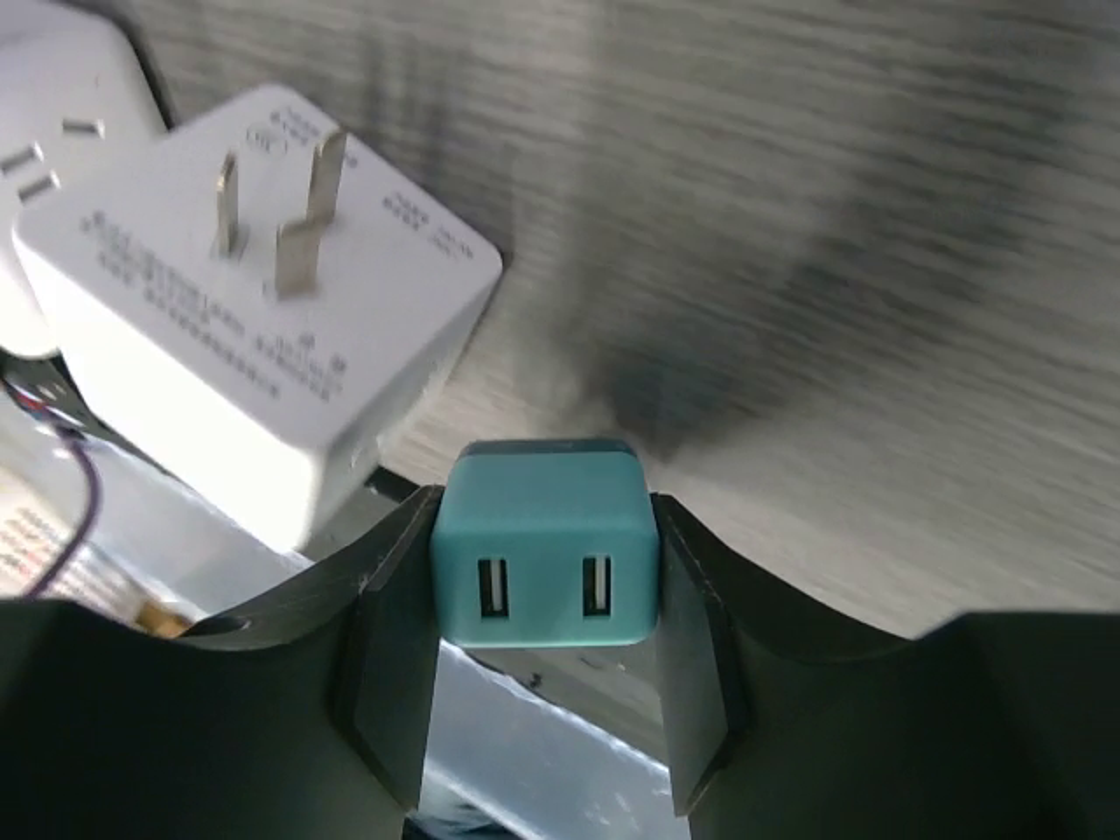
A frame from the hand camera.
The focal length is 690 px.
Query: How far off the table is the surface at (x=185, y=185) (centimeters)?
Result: 3.3 cm
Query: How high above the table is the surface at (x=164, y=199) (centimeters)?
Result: 3.8 cm
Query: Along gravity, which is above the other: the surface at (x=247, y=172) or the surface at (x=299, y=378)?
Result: The surface at (x=299, y=378)
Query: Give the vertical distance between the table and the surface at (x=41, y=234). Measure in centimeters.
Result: 5.6 cm
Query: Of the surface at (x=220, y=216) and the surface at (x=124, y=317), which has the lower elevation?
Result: The surface at (x=220, y=216)
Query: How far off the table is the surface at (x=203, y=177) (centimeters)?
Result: 3.0 cm
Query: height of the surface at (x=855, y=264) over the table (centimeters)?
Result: 0.0 cm
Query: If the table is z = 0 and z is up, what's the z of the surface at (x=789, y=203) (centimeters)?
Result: 0.0 cm
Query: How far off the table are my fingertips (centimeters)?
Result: 2.3 cm
